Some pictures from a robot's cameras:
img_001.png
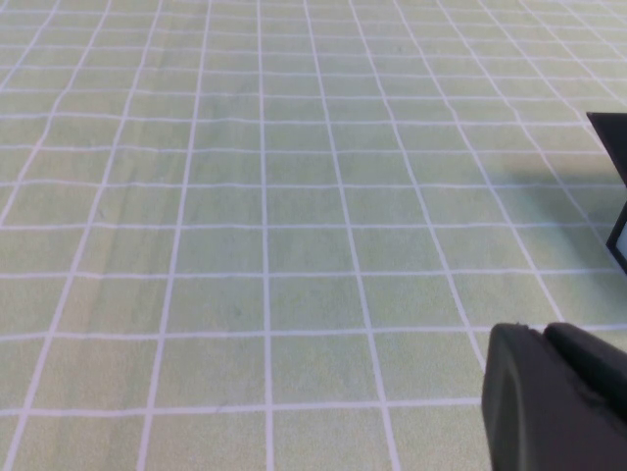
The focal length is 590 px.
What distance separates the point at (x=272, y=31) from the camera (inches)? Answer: approximately 22.1 inches
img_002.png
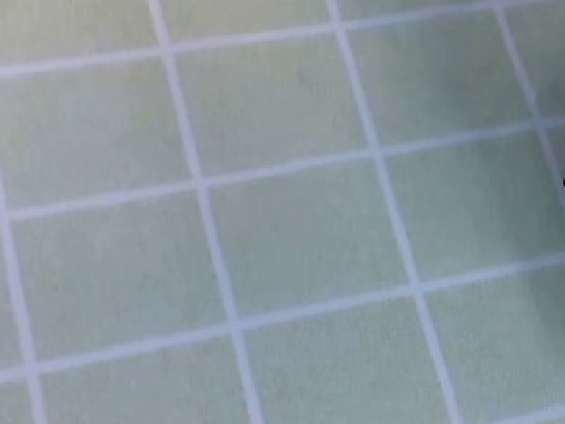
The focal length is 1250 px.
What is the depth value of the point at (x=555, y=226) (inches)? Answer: approximately 13.2 inches
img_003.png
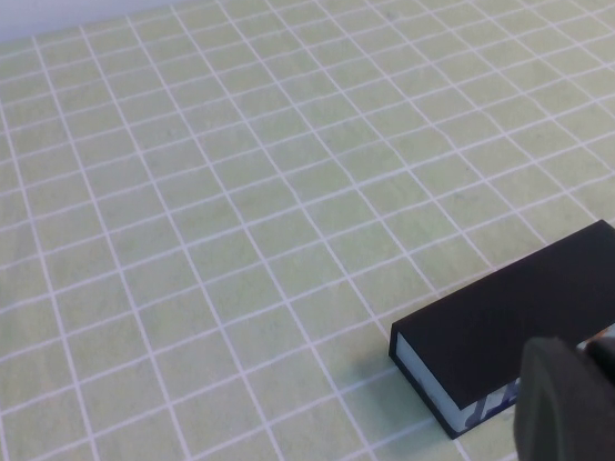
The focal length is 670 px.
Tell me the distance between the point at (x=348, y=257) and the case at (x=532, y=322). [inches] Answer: approximately 5.6 inches
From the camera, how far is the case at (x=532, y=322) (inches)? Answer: approximately 15.8 inches
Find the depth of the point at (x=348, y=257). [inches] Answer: approximately 19.3 inches
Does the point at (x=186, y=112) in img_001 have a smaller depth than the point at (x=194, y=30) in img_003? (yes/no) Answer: yes
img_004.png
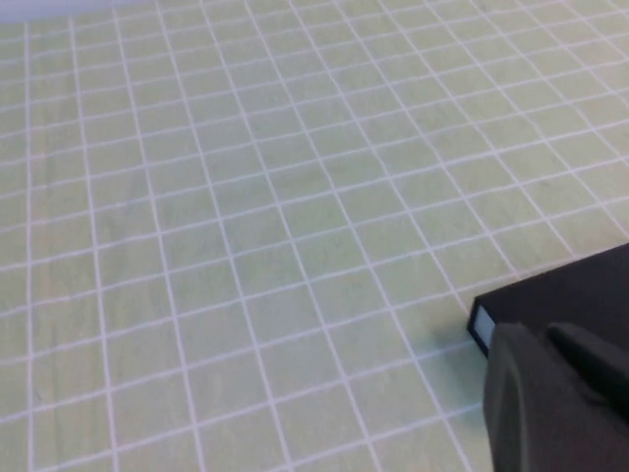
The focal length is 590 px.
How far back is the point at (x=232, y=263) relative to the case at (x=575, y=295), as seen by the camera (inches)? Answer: approximately 3.0 inches
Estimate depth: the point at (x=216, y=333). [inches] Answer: approximately 16.0 inches
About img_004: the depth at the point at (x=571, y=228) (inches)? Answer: approximately 17.8 inches
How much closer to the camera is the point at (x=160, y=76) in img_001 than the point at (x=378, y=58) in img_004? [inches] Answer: 5.2 inches
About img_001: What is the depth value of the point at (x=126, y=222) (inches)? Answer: approximately 13.3 inches
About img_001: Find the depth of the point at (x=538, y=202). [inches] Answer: approximately 14.7 inches
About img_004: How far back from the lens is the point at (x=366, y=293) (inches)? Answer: approximately 16.6 inches
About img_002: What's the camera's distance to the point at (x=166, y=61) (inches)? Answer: approximately 13.5 inches
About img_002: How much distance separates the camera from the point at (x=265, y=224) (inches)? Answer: approximately 12.9 inches
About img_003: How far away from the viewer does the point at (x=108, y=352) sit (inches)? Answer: approximately 17.5 inches
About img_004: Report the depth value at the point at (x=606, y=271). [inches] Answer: approximately 14.9 inches
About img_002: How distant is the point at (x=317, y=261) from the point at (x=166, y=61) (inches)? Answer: approximately 2.8 inches
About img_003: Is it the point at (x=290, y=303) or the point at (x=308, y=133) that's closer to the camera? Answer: the point at (x=290, y=303)
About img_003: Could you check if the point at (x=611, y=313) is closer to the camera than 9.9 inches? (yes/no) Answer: no
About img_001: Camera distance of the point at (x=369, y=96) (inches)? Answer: approximately 18.5 inches
